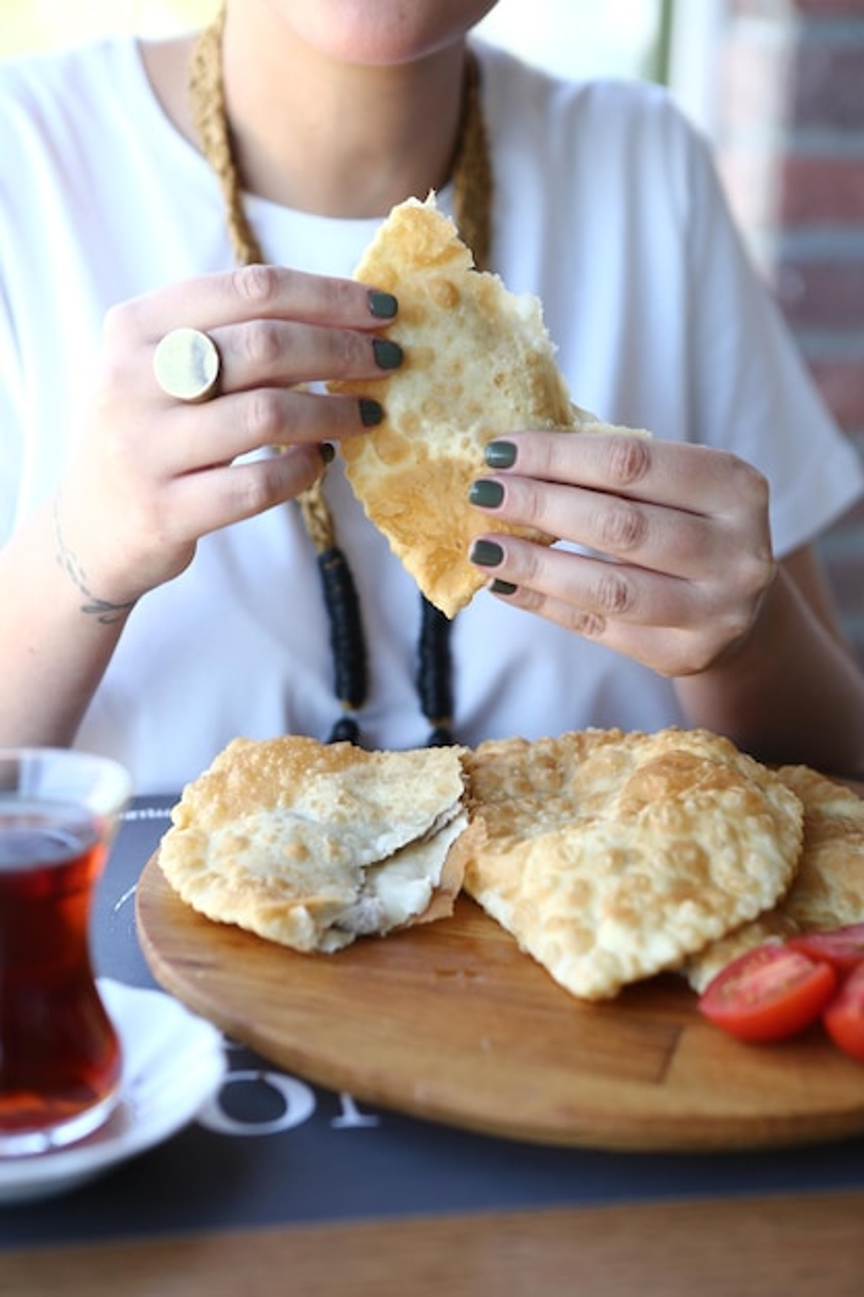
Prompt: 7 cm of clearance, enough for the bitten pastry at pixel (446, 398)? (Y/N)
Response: N

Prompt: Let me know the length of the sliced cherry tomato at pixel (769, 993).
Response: 5.3 cm

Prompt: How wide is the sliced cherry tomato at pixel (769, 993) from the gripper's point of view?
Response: 3.6 cm

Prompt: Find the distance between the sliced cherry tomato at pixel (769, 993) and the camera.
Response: 88.3 cm

